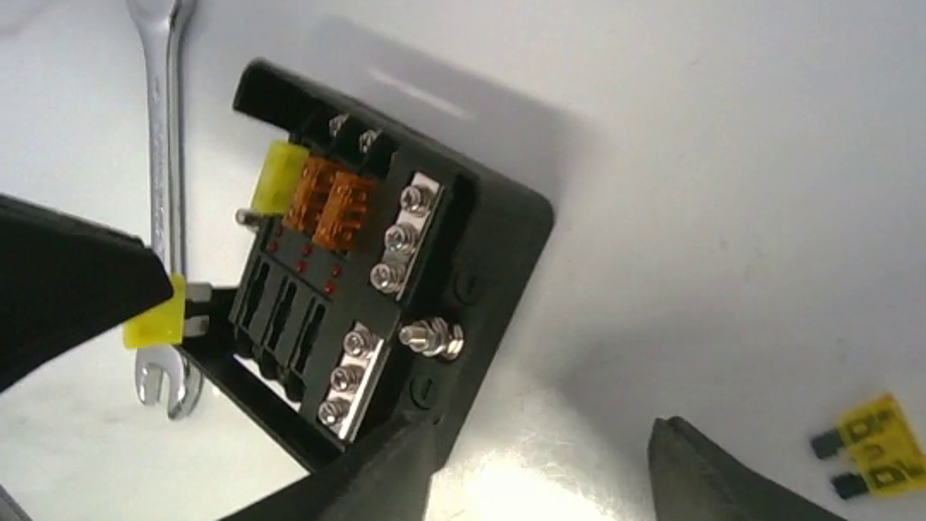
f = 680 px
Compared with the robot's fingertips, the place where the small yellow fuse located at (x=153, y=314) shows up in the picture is higher.
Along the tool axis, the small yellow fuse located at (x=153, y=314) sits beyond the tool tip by 1.1 inches.
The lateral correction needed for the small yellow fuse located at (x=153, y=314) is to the left.
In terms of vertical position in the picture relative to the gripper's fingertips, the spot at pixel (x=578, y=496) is further down.
